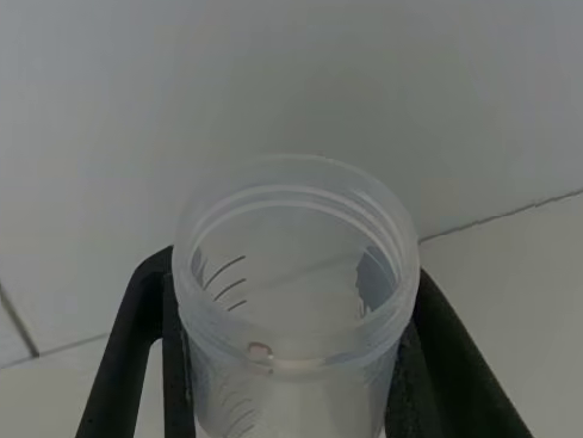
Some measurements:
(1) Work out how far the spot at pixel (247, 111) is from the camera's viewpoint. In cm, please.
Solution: 31.2 centimetres
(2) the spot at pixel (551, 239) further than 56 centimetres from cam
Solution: nope
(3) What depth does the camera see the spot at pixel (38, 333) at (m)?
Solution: 0.368 metres
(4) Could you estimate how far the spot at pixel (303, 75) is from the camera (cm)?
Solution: 30.9 centimetres
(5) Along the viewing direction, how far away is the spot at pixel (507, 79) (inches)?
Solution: 13.8 inches
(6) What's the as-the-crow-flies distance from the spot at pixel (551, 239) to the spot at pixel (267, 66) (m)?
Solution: 0.204 metres
